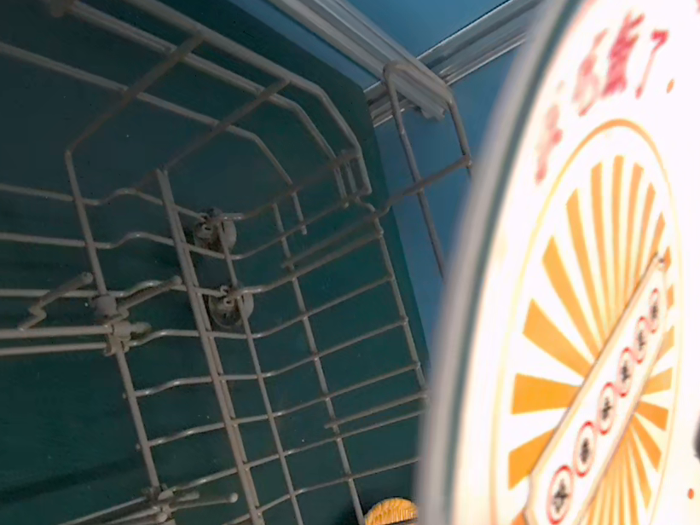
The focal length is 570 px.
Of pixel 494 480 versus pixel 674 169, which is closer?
pixel 494 480

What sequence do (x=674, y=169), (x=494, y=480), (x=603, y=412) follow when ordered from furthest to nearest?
(x=674, y=169) → (x=603, y=412) → (x=494, y=480)

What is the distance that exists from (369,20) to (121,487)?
0.505 metres

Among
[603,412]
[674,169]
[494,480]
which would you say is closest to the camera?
[494,480]

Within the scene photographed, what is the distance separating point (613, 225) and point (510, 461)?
53 millimetres

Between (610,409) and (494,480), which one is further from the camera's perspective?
(610,409)

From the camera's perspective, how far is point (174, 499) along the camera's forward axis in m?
0.348

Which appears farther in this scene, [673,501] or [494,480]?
[673,501]

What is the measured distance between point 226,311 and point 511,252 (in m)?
0.394

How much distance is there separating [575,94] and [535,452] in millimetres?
52

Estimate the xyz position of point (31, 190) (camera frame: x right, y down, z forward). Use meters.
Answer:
(-0.177, -0.033, 0.388)

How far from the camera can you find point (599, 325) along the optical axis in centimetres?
10.8

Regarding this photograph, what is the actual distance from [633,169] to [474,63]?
68.9 centimetres

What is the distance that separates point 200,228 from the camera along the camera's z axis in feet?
1.533

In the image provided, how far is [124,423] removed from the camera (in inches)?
14.70

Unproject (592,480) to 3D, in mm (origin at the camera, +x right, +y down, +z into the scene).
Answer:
(51, 43, 108)

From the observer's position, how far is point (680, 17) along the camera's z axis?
109mm

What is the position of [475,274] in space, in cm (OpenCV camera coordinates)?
(1.5, 0.2, 6.5)

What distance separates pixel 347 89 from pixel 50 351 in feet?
1.631

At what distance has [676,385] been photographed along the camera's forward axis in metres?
0.148

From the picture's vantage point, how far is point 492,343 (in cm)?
7.2

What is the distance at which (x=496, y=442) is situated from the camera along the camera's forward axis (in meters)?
0.076

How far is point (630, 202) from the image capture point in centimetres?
11.6
